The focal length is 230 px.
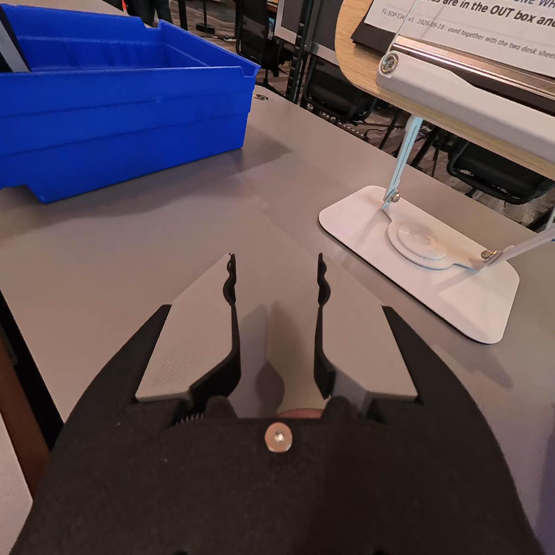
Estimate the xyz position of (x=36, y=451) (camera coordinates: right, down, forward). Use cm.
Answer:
(-12.8, 9.3, 12.4)

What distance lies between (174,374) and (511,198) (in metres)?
1.938

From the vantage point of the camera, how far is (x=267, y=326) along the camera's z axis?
0.191 meters

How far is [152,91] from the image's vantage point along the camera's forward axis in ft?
0.740

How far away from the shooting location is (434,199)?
1.248 feet

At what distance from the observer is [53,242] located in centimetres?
20.3

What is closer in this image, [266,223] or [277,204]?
[266,223]

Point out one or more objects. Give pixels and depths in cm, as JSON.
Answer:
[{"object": "printed sheet", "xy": [465, 36], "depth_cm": 15.2}, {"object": "grey table", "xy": [150, 240], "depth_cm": 22.4}, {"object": "blue box", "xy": [120, 99], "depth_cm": 21.2}]

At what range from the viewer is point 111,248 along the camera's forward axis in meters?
0.210

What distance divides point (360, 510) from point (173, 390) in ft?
0.159

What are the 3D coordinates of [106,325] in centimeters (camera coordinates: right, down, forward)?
(-12.3, 3.5, 16.8)

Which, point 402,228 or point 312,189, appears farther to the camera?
point 312,189

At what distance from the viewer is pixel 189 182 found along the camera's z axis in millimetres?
290

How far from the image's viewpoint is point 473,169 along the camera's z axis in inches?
54.78

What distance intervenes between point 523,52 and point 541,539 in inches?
11.42

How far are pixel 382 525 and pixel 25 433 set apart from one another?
184 millimetres

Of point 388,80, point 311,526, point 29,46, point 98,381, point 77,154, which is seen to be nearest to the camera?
point 311,526

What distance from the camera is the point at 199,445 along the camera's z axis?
48mm
